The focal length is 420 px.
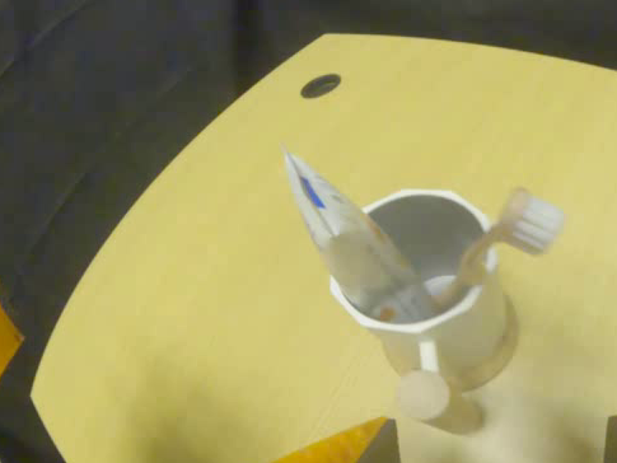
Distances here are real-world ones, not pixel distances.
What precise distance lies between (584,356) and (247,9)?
110.2 cm

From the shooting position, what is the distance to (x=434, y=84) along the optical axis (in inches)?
16.87

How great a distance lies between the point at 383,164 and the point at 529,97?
17.0 cm

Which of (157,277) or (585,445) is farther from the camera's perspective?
(157,277)

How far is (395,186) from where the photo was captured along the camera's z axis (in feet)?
1.109

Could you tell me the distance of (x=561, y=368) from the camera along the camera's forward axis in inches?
7.47

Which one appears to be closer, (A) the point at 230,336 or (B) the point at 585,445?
(B) the point at 585,445

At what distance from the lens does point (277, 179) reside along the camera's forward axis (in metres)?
0.402

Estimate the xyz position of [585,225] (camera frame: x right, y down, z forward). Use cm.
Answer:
(18.8, -0.9, 24.3)

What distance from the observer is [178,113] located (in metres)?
0.948

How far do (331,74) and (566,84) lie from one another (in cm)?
29.4

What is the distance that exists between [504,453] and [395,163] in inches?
10.77

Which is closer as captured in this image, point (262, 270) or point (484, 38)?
point (262, 270)

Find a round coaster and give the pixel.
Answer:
(494, 365)

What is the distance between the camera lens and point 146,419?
297 millimetres

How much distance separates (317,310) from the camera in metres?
0.282

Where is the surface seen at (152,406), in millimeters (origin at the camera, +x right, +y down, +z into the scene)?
(-145, 146, 301)

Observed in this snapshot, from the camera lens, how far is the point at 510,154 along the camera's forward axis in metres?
0.313
